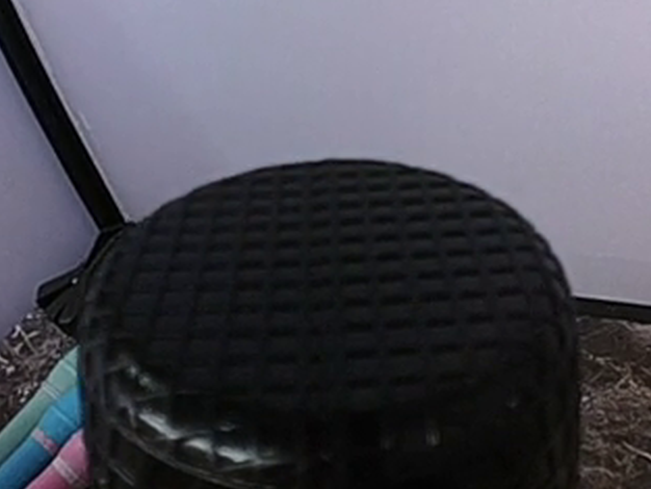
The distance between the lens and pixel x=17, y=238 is 86.5 centimeters.
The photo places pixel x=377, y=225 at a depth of 6.9 centimeters.
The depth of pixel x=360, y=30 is 53.8 centimeters.
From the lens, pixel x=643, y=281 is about 54.9 centimeters away.
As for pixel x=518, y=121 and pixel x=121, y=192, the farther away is pixel x=121, y=192.
